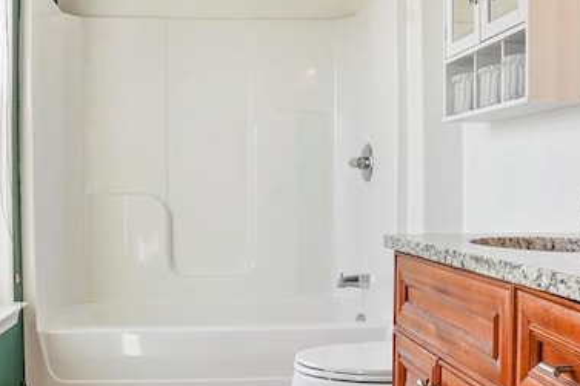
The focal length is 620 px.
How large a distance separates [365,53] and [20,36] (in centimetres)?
164

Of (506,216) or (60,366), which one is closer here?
(506,216)

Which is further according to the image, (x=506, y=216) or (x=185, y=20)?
(x=185, y=20)

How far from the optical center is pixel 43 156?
272cm

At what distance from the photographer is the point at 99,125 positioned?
3.35 meters

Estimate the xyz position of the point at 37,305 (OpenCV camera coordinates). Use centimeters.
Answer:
(-106, 47, 254)

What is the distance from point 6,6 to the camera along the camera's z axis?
231 cm

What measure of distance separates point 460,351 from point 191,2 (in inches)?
109

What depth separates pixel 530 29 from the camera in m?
1.61

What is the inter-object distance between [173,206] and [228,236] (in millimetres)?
350

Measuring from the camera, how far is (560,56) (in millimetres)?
1617

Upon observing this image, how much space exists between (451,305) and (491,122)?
1.04m

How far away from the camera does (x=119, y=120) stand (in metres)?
3.37

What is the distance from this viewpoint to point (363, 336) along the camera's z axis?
2698mm

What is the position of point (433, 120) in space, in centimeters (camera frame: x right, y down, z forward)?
(56, -28, 248)

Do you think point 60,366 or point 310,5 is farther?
point 310,5

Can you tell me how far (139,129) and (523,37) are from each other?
225cm

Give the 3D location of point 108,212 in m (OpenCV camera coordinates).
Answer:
(-1.00, 0.11, 3.36)

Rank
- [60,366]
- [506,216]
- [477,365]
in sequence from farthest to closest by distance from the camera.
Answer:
[60,366], [506,216], [477,365]

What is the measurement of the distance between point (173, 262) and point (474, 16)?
7.09 feet

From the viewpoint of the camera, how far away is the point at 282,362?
2662 mm

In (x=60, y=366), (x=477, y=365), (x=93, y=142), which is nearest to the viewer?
(x=477, y=365)

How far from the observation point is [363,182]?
3208 mm
